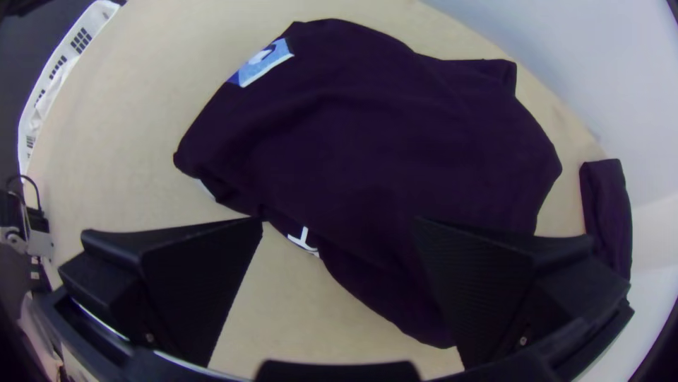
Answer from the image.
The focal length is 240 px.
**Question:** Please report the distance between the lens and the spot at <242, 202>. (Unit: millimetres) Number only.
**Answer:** 191

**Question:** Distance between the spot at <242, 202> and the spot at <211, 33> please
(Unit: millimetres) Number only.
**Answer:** 236

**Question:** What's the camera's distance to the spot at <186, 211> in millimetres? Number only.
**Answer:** 197

